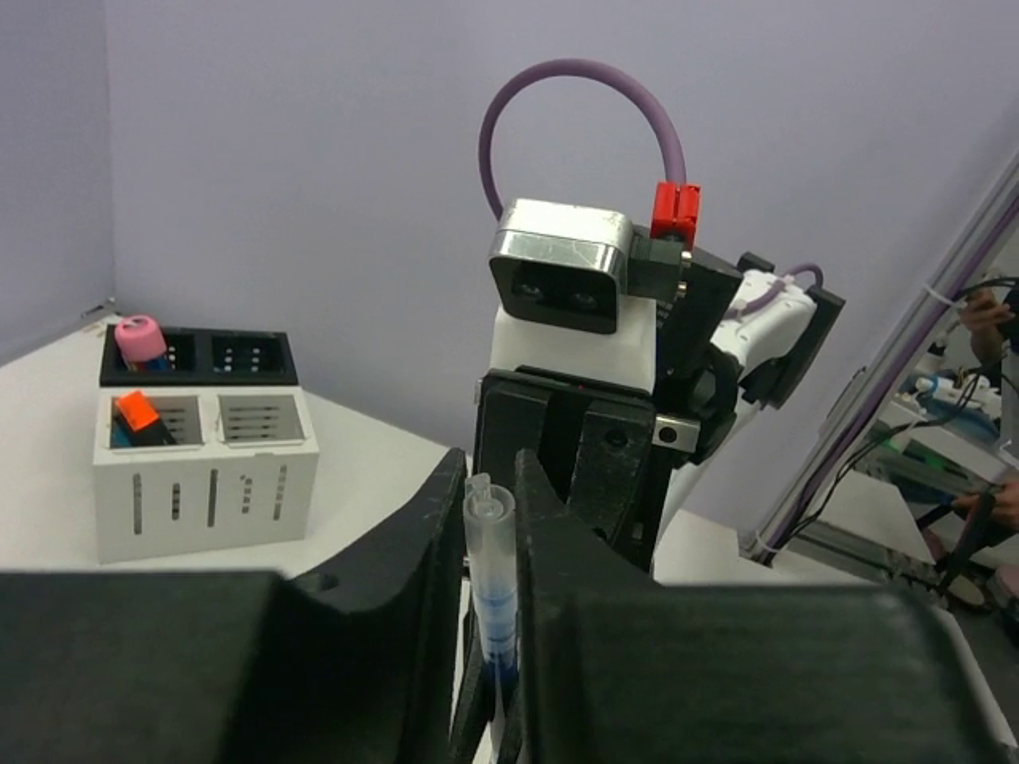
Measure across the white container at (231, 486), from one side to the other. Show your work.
Real size ≈ 16.3 cm
Edges: (203, 388), (207, 550)
Apparent size = √((207 - 203)² + (550 - 388)²) = 162 px
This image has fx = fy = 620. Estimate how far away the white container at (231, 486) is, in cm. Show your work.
Distance = focal length · real size / apparent size = 620 · 16.3 / 162 = 62.4 cm
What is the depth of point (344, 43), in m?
0.71
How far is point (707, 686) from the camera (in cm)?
3.1
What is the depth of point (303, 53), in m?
0.73
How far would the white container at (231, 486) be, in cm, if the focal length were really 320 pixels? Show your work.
Distance = focal length · real size / apparent size = 320 · 16.3 / 162 = 32.2 cm
